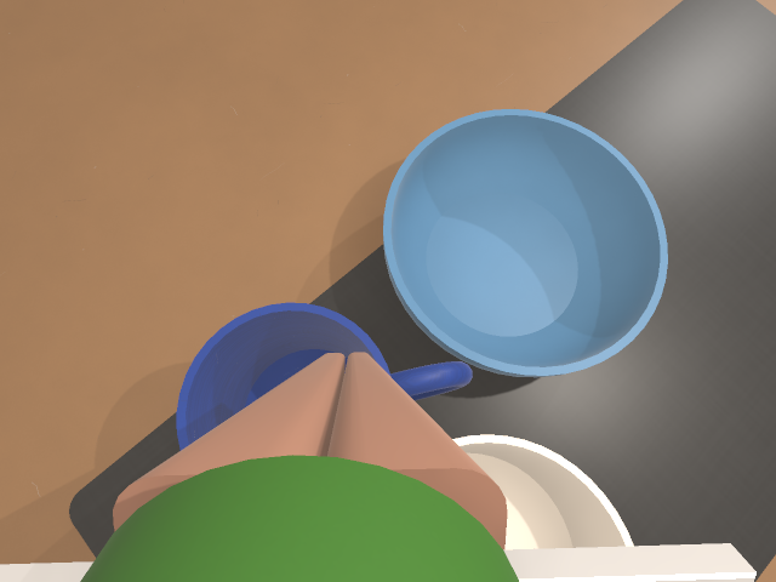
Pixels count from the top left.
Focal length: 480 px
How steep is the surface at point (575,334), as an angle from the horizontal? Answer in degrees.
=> 47
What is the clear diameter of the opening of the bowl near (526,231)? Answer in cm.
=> 13.0
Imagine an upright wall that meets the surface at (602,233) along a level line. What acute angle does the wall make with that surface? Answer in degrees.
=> 42
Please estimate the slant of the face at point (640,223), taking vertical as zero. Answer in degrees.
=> 7
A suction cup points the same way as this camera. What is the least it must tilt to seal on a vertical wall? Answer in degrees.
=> 73
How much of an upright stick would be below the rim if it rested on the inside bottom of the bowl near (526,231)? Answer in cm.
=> 4.2
